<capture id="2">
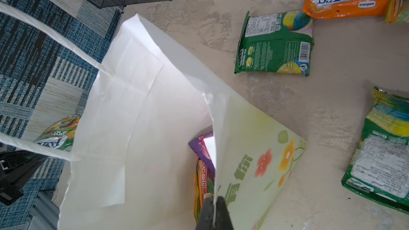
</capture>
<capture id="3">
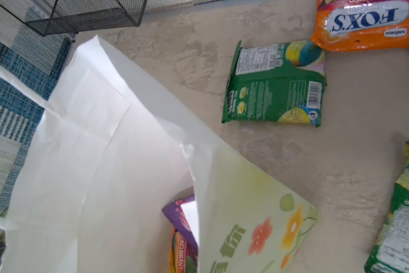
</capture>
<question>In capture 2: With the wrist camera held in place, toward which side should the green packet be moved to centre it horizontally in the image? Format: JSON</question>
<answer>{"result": "left"}</answer>
